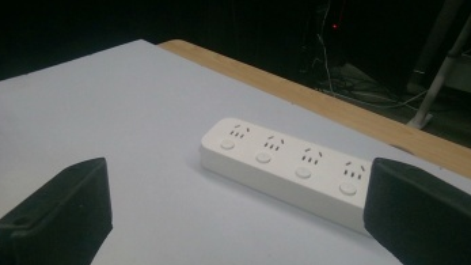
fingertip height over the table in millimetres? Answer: I'd estimate 154 millimetres.
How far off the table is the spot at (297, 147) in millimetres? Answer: It's 32 millimetres up.
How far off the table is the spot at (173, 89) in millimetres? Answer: It's 0 millimetres up.
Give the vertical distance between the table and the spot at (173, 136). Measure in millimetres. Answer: Its height is 0 millimetres.
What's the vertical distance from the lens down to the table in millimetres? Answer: It's 231 millimetres up.
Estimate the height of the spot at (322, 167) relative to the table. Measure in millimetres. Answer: Its height is 32 millimetres.
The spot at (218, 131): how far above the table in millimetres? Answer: Its height is 32 millimetres.
